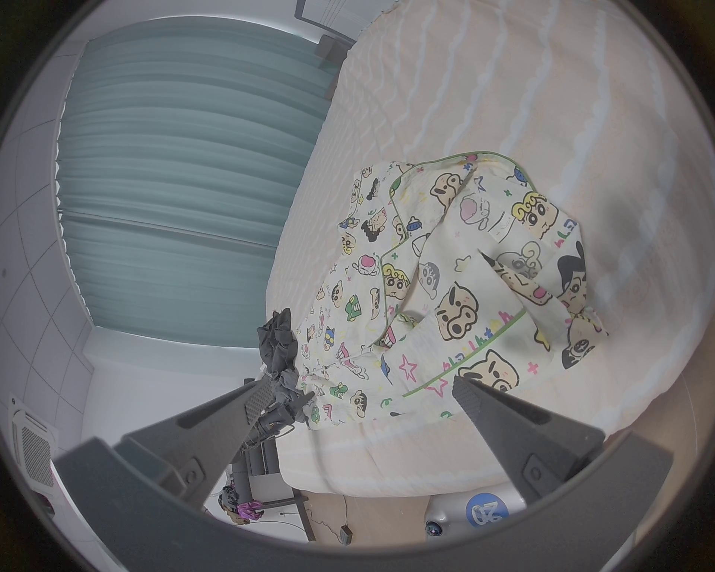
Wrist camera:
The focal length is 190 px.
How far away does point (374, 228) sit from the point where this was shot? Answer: The camera is 32.4 cm from point (374, 228).
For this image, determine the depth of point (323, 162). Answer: About 72.8 cm from the camera.
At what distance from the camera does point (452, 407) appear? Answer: Close to 15.4 cm.
